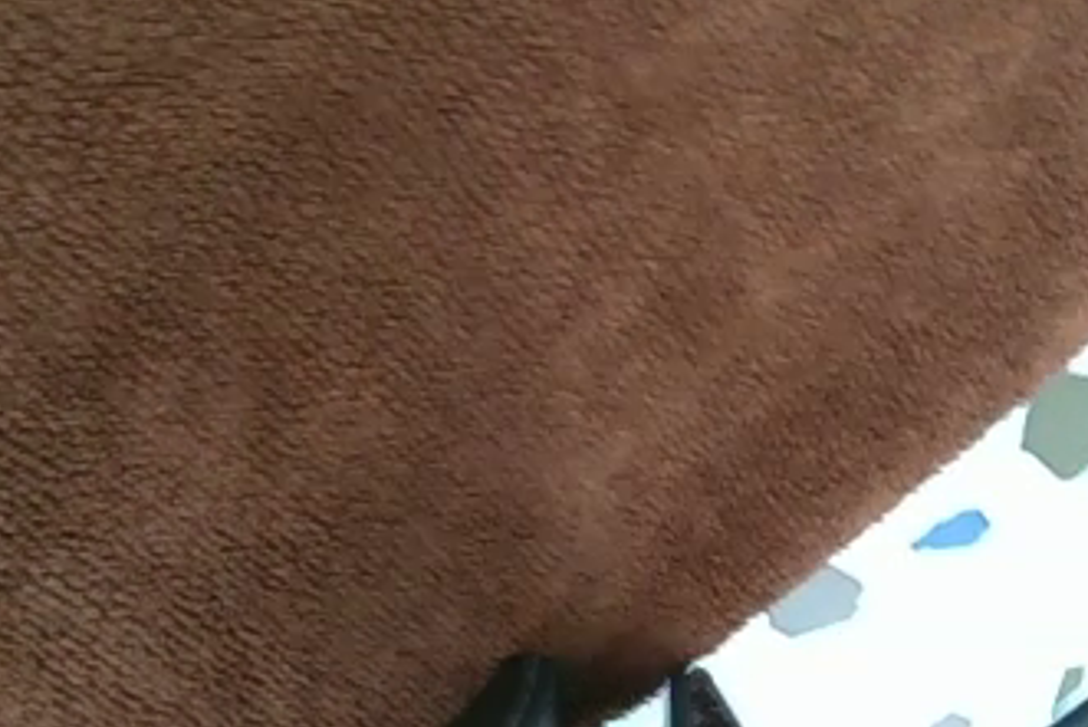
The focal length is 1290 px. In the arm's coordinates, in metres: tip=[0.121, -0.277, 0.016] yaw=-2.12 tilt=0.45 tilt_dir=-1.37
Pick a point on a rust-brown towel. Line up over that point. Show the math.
Rust-brown towel: at (304, 199)
Spot straight below the gripper: (607, 685)
Gap right in the image ≈ -0.026 m
Gap up in the image ≈ 0.062 m
Image right, in the arm's axes = (cos(yaw), sin(yaw)) = (cos(-2.12), sin(-2.12)) = (-0.522, -0.853)
Image up, in the arm's axes = (-sin(yaw), cos(yaw)) = (0.853, -0.522)
Move = gap right · image right + gap up · image up = -0.026 · (-0.522, -0.853) + 0.062 · (0.853, -0.522) = (0.066, -0.010) m
Target = tip + move = (0.121, -0.277) + (0.066, -0.010) = (0.187, -0.287) m
Distance to move = √(0.066² + (-0.010)²) = 0.067 m
Lined up already (within 0.02 m)? 0.067 ≥ 0.02, so no
